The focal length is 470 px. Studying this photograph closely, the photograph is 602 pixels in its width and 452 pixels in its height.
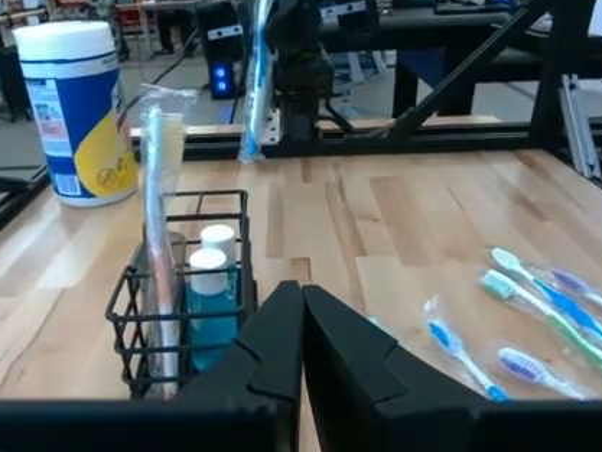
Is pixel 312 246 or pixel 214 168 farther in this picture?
pixel 214 168

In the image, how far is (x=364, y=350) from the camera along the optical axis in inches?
2.90

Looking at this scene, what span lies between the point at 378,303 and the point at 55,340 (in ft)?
0.890

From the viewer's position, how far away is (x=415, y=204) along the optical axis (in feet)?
1.892

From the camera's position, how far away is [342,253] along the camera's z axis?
1.572ft

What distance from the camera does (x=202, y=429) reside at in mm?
35

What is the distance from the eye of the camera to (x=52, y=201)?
593 millimetres

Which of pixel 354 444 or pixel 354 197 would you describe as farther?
pixel 354 197

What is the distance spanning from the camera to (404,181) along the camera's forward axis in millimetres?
634

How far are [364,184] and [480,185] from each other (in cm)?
14.5

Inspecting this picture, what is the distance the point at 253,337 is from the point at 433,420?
3.7 cm

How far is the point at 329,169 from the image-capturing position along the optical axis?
67.4 centimetres

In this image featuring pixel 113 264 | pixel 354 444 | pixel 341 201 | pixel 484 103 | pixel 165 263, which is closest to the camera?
pixel 354 444

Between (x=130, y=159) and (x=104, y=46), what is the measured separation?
14.4 centimetres

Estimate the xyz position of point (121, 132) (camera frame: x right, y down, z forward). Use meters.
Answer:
(-0.223, -0.117, 0.562)

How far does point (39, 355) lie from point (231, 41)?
36.5 centimetres

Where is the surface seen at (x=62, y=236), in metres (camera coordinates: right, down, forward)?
(-0.276, 0.012, 0.516)

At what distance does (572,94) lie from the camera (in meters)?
0.673

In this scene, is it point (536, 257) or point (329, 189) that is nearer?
point (536, 257)

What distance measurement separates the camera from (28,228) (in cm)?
53.1

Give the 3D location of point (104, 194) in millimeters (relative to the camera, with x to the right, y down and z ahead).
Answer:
(-248, -40, 569)

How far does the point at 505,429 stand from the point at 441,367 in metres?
0.330

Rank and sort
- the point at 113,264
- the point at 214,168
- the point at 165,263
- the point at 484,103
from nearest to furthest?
the point at 165,263
the point at 113,264
the point at 214,168
the point at 484,103
